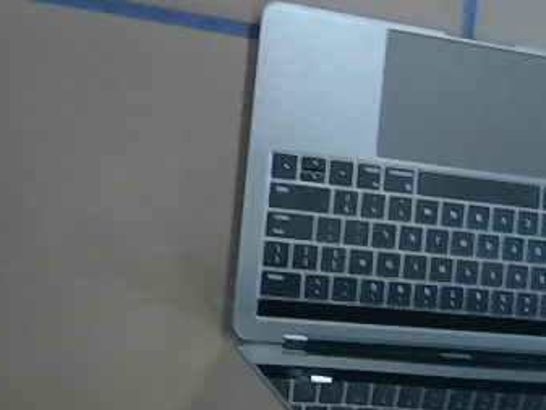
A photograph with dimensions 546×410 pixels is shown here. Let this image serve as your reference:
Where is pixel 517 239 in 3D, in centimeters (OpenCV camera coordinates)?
(16.7, 2.4, 52.2)

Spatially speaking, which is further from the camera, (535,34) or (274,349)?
(535,34)

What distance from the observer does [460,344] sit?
50.4 cm

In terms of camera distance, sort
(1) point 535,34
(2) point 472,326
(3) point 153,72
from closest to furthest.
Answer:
1. (3) point 153,72
2. (2) point 472,326
3. (1) point 535,34

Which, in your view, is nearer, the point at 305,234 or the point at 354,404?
the point at 354,404

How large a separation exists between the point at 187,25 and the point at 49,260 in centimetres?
16.7

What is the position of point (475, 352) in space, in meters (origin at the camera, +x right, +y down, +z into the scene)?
(0.136, 0.099, 0.507)

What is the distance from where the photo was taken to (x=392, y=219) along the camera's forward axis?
1.627ft

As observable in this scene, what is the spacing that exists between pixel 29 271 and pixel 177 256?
0.288 feet

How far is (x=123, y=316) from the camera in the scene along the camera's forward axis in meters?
0.449

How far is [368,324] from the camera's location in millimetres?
486

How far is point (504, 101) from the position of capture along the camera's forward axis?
0.527 m

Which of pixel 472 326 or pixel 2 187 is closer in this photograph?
pixel 2 187

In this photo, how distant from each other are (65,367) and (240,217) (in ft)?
0.459

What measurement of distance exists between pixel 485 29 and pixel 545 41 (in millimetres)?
48

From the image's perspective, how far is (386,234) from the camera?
0.494 meters

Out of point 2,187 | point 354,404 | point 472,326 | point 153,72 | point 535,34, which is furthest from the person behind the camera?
point 535,34

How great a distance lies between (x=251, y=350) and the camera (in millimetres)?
453

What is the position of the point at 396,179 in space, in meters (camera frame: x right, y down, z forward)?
(0.080, -0.017, 0.499)

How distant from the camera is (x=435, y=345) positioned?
1.637 ft

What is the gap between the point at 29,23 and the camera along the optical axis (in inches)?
17.63

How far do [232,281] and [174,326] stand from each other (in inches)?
1.82

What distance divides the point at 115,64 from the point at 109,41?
14mm
